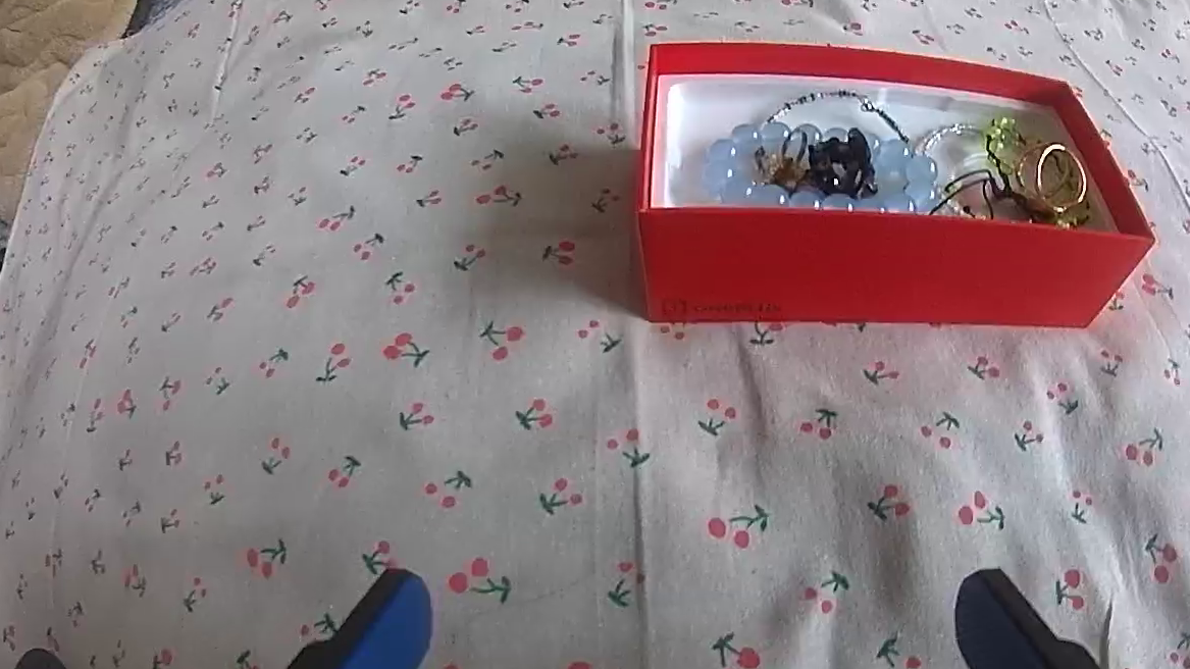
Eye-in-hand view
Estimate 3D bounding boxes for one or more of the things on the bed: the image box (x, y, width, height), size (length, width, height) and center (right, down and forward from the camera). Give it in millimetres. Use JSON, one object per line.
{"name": "red box", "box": [637, 42, 517, 285], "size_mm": [182, 102, 44], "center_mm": [107, -60, 207]}

